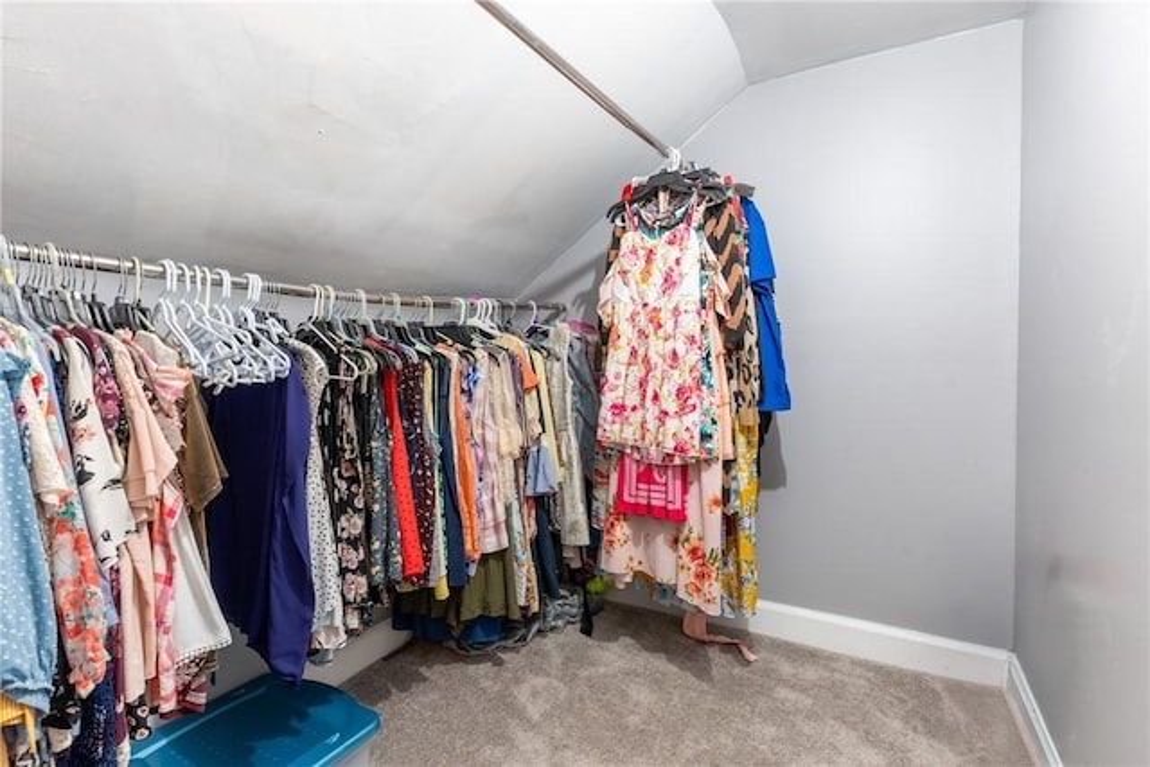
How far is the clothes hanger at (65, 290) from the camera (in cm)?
110.2
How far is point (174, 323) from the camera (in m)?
1.194
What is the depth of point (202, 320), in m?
1.251
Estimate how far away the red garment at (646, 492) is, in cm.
187.4
